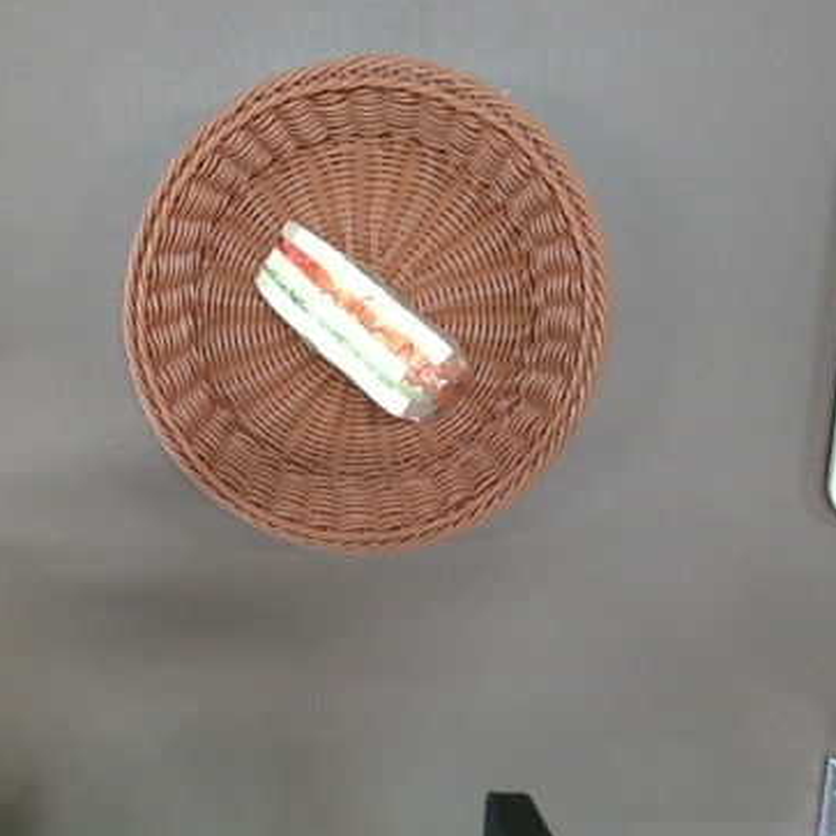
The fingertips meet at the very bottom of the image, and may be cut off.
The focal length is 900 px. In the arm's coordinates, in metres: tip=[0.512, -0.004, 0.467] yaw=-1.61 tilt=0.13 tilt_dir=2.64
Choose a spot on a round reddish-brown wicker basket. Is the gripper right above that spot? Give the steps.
Round reddish-brown wicker basket: pixel (196, 415)
Spot straight below the gripper: (312, 411)
Offset right in the image ≈ -0.075 m
Offset up in the image ≈ 0.001 m
Image right, in the arm's axes = (cos(yaw), sin(yaw)) = (cos(-1.61), sin(-1.61)) = (-0.039, -0.999)
Image up, in the arm's axes = (-sin(yaw), cos(yaw)) = (0.999, -0.039)
Move = offset right × image right + offset up × image up = -0.075 × (-0.039, -0.999) + 0.001 × (0.999, -0.039) = (0.004, 0.075) m
Goal = tip + move = (0.512, -0.004) + (0.004, 0.075) = (0.516, 0.071) m
Distance to move = √(0.004² + 0.075²) = 0.075 m
Lined up (within 0.02 m)? 0.075 ≥ 0.02, so no
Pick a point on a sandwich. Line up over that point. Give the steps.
Sandwich: pixel (360, 323)
Spot straight below the gripper: (312, 411)
Offset right in the image ≈ 0.030 m
Offset up in the image ≈ 0.064 m
Image right, in the arm's axes = (cos(yaw), sin(yaw)) = (cos(-1.61), sin(-1.61)) = (-0.039, -0.999)
Image up, in the arm's axes = (-sin(yaw), cos(yaw)) = (0.999, -0.039)
Move = offset right × image right + offset up × image up = 0.030 × (-0.039, -0.999) + 0.064 × (0.999, -0.039) = (0.063, -0.032) m
Goal = tip + move = (0.512, -0.004) + (0.063, -0.032) = (0.575, -0.036) m
Distance to move = √(0.063² + (-0.032)²) = 0.071 m
Already lined up (within 0.02 m)? 0.071 ≥ 0.02, so no
